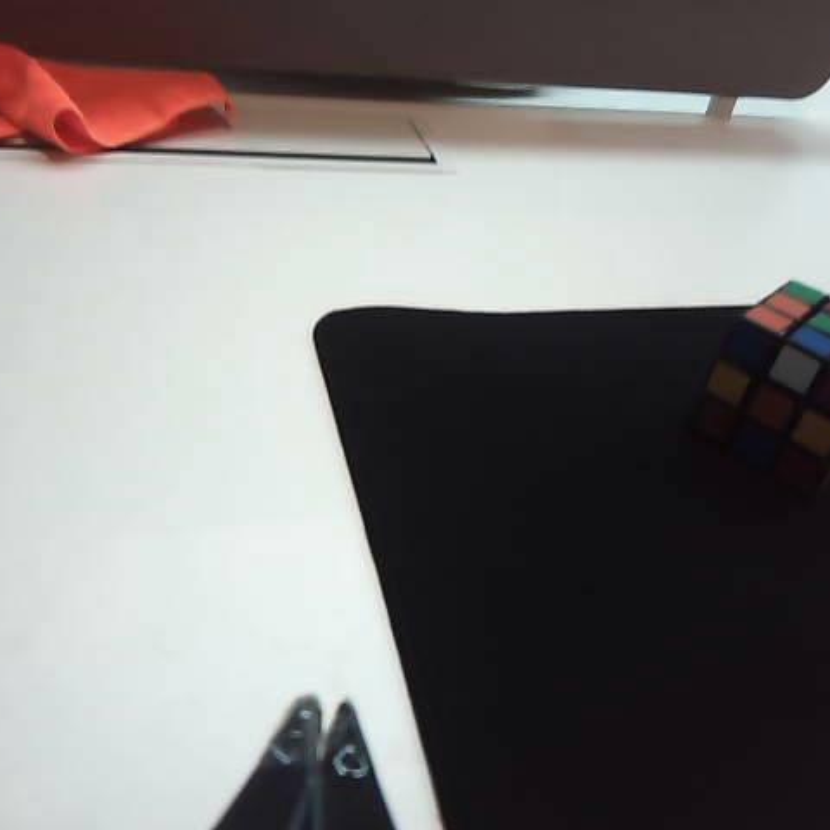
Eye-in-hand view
Q1. Would the gripper have to move left or right to meet the cube located at <808, 367>?
A1. Right

Q2. How much approach distance remains between the fingertips and the cube located at <808, 367>? A rough figure will do.
A2. 8 inches

